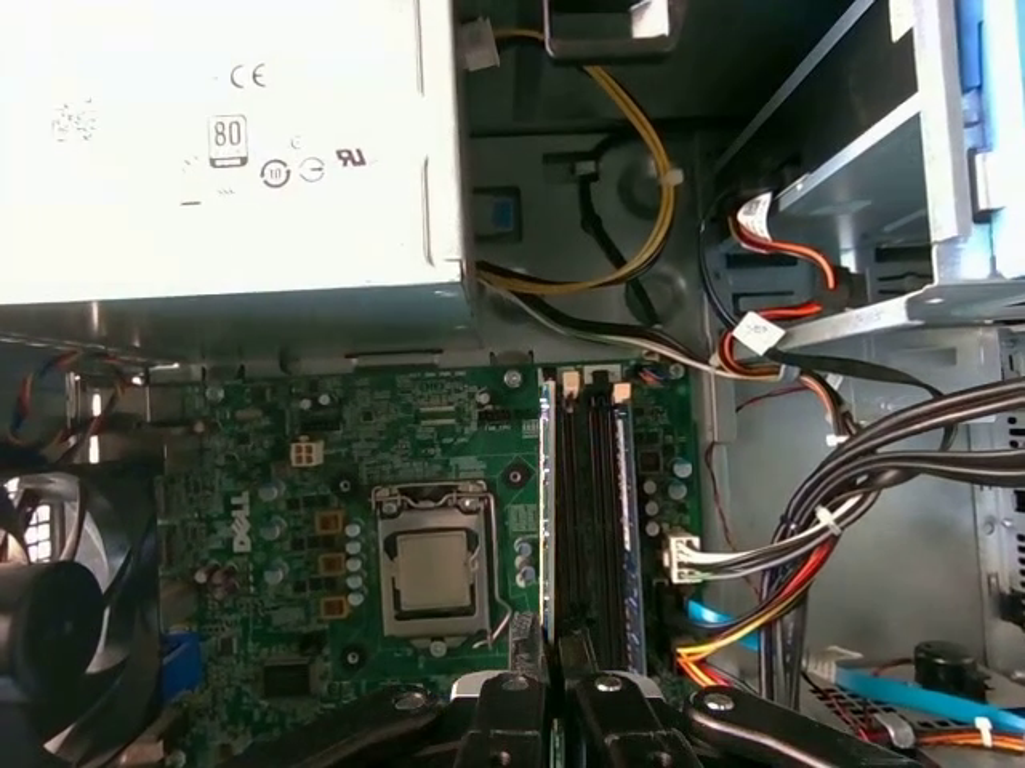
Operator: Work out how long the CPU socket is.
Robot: 2.7 inches
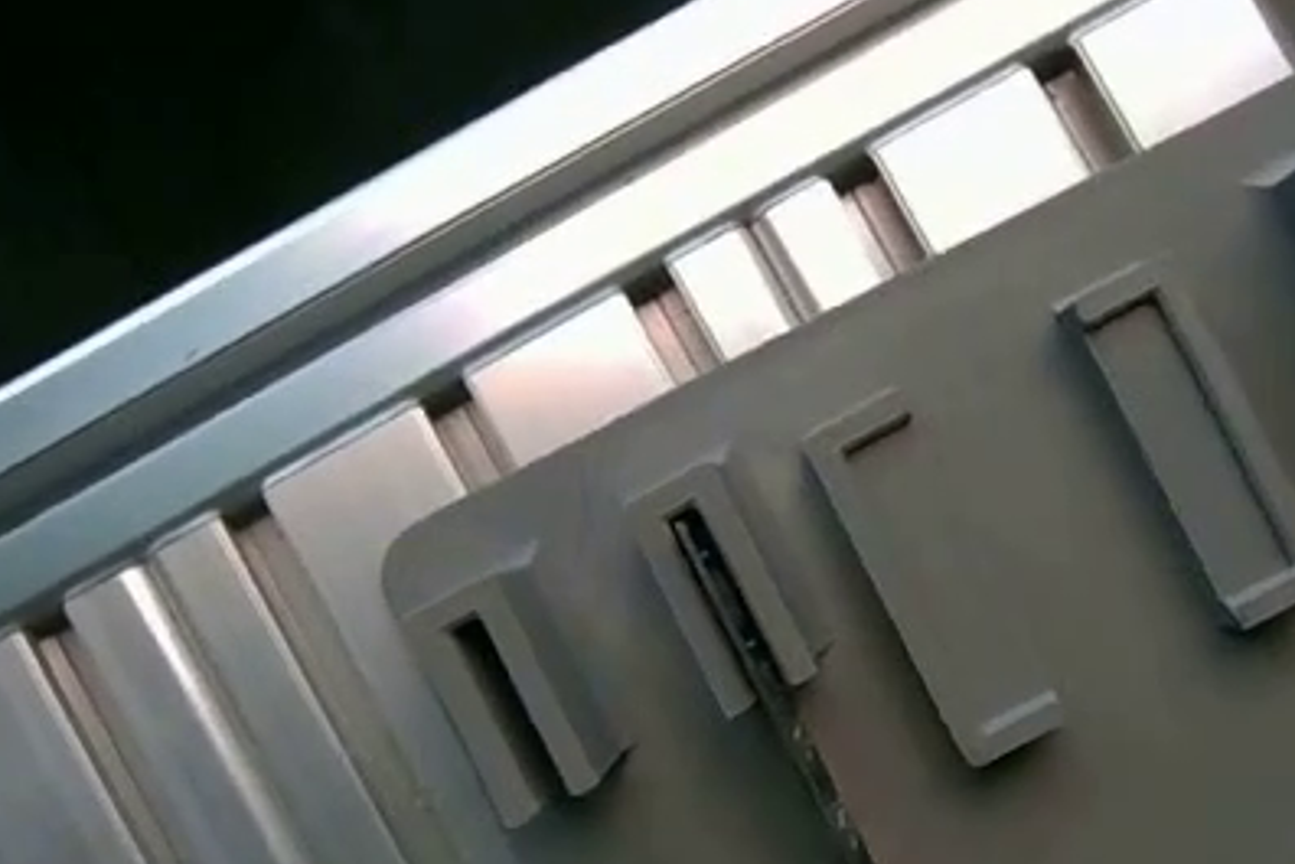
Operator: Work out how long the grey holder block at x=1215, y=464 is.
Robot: 2.3 inches
